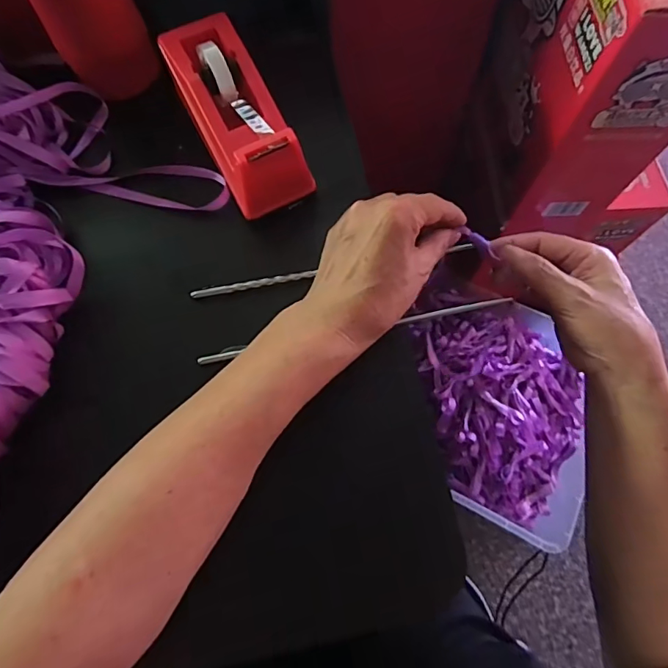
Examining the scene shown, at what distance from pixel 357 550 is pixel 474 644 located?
0.129 metres

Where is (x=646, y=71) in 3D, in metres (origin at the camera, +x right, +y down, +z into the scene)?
(0.227, -0.191, 0.321)

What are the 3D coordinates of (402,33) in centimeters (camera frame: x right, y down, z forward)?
(7.4, -32.6, 47.6)

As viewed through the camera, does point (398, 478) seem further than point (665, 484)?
Yes

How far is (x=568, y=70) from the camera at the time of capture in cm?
36.8

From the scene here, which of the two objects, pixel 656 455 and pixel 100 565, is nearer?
pixel 100 565

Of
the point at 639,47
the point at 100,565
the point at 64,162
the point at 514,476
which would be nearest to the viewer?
the point at 100,565

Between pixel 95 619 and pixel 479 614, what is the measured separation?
38.9cm

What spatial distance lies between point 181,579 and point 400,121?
0.478 meters

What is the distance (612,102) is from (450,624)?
0.484m

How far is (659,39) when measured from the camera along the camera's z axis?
295 mm

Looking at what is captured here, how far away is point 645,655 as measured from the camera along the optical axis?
347 millimetres

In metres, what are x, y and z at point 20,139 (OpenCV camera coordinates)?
(-0.241, -0.150, 0.352)

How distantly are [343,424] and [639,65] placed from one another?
417 millimetres

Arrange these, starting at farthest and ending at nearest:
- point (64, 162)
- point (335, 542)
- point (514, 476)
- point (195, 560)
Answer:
point (514, 476) > point (335, 542) > point (64, 162) > point (195, 560)

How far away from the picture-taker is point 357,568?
0.505 m

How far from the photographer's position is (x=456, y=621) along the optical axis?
0.489 meters

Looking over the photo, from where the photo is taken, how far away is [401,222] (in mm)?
279

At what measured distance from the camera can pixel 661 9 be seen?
0.274 m

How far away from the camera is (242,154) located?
12.00 inches

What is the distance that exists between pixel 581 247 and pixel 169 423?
0.288 metres

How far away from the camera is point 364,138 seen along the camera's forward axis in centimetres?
52.8

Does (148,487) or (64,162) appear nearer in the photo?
(148,487)
